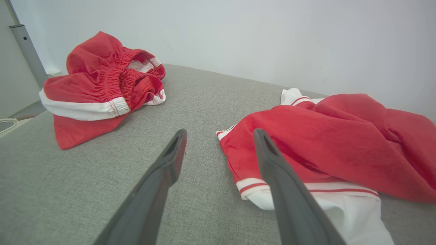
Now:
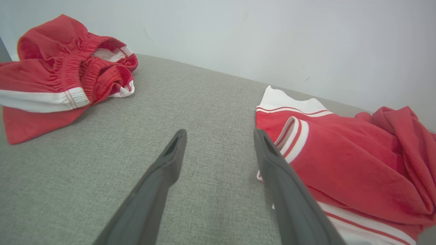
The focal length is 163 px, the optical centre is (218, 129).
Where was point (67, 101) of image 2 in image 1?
[111, 110]
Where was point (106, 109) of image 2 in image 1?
[142, 116]
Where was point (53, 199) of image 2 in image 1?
[104, 198]
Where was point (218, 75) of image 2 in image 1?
[238, 80]
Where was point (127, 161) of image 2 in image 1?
hidden
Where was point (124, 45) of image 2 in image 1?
[153, 57]
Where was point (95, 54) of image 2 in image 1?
[129, 66]
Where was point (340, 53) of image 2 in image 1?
[361, 52]
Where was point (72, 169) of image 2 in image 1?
[118, 171]
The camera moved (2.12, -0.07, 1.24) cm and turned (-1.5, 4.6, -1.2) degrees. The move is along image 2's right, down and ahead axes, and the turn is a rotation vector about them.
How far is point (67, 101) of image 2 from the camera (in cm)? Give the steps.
Match in image 1: (111, 110)
Lens distortion: too large to triangulate
Estimated depth: about 17.5 cm
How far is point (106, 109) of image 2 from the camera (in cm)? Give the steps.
Match in image 1: (142, 116)
Lens distortion: small
Corrected for the turn = (142, 116) rotated by (1.5, -4.6, 1.2) degrees = (126, 109)
Disparity in x = 126 - 106 = 20 px
Pixels from centre = 126 - 218 = -92 px
Depth = (focal length * move right - pixels from centre * move ahead) / disparity = (163 * 2.12 - (-92) * 1.24) / 20 = (345.56 - (-114.08)) / 20 = 459.64 / 20 = 23.0 cm
